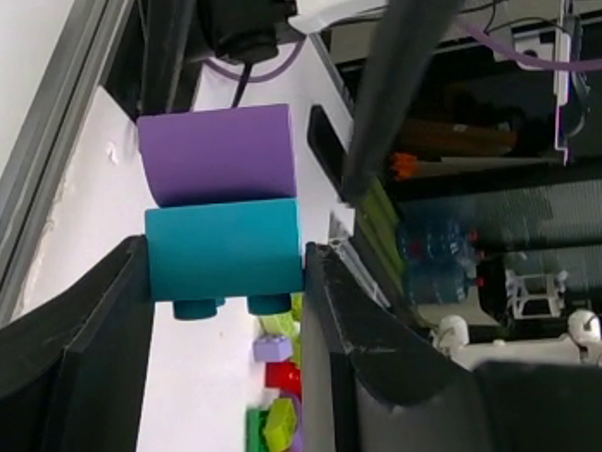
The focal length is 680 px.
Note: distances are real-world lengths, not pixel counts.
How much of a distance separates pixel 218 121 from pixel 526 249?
182.54 inches

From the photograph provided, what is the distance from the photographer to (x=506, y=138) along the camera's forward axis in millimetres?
4170

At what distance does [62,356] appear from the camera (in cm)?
8.3

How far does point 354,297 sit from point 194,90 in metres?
0.582

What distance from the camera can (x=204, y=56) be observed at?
1.912 ft

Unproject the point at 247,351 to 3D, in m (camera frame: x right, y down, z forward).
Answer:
(-0.058, 0.132, 0.726)

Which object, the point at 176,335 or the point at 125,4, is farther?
the point at 176,335

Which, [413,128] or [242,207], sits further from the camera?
[413,128]

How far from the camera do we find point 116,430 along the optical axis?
11.0cm

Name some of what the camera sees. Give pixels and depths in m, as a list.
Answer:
- aluminium rail (38, 159): 0.463 m
- purple lego (216, 152): 0.141 m

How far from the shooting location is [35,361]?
0.080 meters

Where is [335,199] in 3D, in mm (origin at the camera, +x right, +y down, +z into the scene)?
(50, -41, 1026)

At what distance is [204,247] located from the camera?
0.454ft

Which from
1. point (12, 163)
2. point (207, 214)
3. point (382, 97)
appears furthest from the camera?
point (12, 163)

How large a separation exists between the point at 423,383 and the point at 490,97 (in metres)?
4.275

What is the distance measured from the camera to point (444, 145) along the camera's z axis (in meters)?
4.245

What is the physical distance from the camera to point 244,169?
0.468ft
